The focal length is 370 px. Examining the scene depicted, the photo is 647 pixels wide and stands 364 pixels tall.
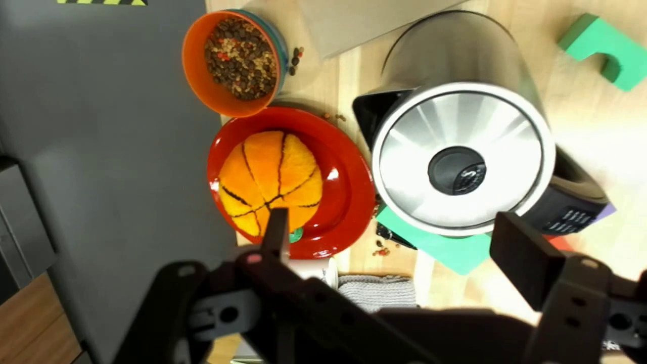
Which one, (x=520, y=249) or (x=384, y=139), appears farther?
(x=384, y=139)

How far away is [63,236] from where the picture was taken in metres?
2.444

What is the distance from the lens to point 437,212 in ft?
0.907

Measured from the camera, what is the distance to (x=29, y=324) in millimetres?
2457

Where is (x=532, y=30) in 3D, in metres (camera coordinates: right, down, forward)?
(0.222, -0.163, 0.397)

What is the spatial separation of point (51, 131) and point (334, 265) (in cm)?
209.6

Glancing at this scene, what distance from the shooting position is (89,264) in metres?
2.522

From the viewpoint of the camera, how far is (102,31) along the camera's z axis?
1.652 m

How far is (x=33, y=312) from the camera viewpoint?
2.477 metres

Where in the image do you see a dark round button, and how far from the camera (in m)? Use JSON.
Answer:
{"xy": [456, 171], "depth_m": 0.253}

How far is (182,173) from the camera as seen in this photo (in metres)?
1.942

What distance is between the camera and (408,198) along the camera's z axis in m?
0.279

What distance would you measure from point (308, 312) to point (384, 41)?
1.344 ft

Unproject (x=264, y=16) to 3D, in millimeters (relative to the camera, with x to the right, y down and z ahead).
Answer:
(-73, -204, 457)

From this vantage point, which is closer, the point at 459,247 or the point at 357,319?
the point at 357,319

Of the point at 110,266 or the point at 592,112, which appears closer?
the point at 592,112

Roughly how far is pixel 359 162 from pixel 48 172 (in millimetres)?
2370

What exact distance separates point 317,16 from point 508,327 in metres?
0.420
